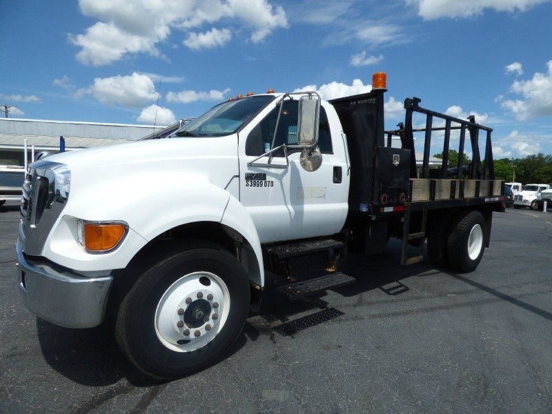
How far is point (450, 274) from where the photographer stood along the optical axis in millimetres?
6031

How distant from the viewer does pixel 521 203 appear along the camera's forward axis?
28.1 m

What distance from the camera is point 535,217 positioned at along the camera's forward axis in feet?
64.7

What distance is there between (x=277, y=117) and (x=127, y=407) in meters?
2.58

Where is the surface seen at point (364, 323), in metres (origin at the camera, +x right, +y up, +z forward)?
(0.92, -1.21, 3.98)

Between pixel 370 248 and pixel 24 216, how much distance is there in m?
3.59

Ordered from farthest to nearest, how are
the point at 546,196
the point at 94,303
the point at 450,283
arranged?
1. the point at 546,196
2. the point at 450,283
3. the point at 94,303

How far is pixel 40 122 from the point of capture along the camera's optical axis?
2911 centimetres

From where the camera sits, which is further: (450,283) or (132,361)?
(450,283)

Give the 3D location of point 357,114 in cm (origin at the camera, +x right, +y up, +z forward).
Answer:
(92, 104, 434)

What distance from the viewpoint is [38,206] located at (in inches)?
105

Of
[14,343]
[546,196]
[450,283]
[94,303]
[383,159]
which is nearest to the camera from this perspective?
[94,303]

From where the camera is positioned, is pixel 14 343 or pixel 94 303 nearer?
pixel 94 303

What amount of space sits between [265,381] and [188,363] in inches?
22.8

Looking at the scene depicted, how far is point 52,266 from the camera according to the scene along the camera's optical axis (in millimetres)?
2520

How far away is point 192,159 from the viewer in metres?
3.00

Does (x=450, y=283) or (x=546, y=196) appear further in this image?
(x=546, y=196)

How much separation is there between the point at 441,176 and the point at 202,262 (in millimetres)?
4413

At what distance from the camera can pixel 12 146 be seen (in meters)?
20.8

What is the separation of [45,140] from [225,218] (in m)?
25.6

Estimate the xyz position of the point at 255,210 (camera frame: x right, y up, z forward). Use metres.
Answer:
(-0.18, -0.03, 3.40)

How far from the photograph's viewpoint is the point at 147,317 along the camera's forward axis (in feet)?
8.43

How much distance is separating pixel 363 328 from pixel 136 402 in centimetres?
222
